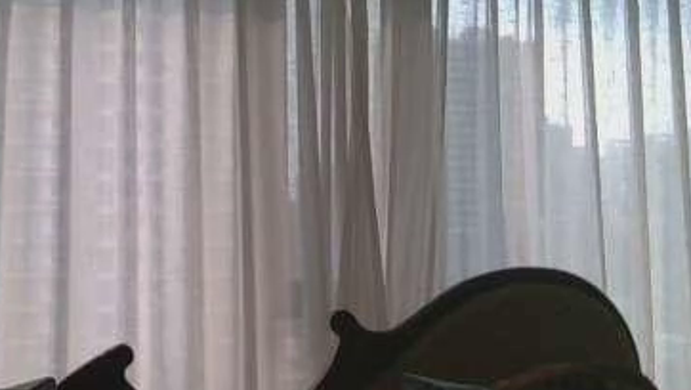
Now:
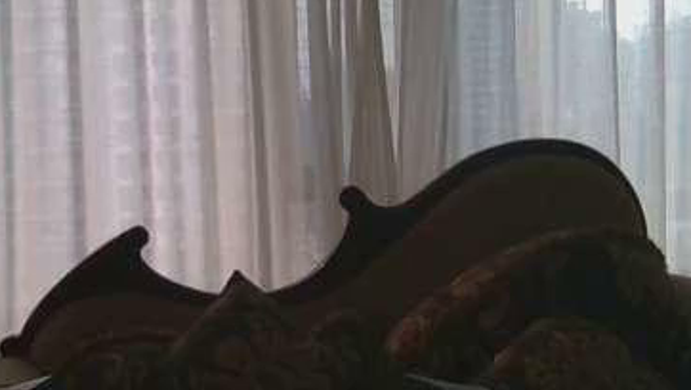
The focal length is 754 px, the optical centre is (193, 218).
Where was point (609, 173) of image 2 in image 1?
[601, 303]
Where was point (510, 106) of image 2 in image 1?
[498, 232]
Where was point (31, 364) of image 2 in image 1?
out of view
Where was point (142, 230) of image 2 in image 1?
[127, 349]
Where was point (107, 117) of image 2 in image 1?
[95, 227]
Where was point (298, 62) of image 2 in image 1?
[288, 179]
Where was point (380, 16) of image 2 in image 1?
[370, 137]
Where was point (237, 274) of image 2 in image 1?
out of view
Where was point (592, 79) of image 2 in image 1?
[577, 205]
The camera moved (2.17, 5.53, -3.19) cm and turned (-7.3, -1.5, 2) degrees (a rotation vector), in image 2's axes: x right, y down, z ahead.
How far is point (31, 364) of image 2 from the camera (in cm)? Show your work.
Match in image 1: out of view, so can't triangulate
Depth by eye ≈ 174.7 cm
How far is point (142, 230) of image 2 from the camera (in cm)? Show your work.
Match in image 1: (127, 349)
Lens distortion: small
Corrected for the turn = (127, 349) rotated by (7.3, 1.5, -2) degrees = (151, 253)
Parallax in y = 253 − 230 = 23 px
Pixels from centre = 253 − 218 = 35 px
Depth = (focal length × move down − pixels from centre × move ahead) ÷ parallax = (754 × 5.53 − 35 × (-3.19)) ÷ 23 = (4169.62 − (-111.65)) ÷ 23 = 4281.27 ÷ 23 = 186.1 cm
